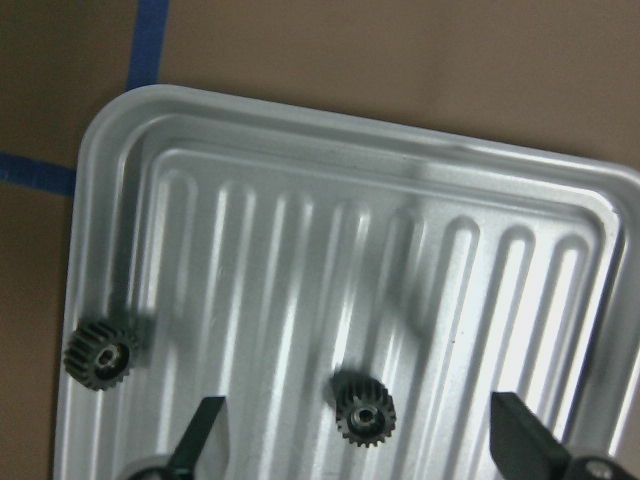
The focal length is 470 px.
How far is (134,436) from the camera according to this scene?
17.9 cm

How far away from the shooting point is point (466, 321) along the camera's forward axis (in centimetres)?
17.4

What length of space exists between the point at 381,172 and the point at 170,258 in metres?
0.081

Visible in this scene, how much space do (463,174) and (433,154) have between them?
0.044ft

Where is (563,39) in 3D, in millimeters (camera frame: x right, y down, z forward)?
(83, -69, 160)

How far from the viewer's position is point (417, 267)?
0.170m

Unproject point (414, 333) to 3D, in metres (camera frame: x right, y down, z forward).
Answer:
(0.035, 0.035, 0.174)

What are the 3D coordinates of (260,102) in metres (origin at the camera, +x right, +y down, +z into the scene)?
(-0.020, -0.045, 0.151)

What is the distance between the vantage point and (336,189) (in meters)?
0.165

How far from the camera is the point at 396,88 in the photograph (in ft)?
0.529

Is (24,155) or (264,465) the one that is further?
(264,465)

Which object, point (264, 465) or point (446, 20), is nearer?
point (446, 20)

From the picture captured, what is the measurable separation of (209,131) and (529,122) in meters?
0.112

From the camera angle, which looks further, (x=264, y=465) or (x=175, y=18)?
(x=264, y=465)

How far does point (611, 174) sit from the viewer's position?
0.528 feet

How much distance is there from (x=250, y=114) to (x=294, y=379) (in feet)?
0.321

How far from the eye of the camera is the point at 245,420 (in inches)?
7.04

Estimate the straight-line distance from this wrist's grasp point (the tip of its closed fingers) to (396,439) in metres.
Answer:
0.034

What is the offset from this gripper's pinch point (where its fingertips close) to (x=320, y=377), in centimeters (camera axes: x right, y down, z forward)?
(-1.2, -0.5, 1.6)

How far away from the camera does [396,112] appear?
0.163 metres

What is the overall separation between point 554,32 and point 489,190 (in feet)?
0.190

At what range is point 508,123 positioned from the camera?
0.538 ft

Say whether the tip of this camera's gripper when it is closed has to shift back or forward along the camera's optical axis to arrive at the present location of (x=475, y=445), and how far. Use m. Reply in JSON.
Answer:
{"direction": "forward", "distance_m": 0.023}

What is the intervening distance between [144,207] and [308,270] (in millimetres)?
62

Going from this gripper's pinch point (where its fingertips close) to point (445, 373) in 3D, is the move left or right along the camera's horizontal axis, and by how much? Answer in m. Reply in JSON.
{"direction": "right", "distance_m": 0.035}
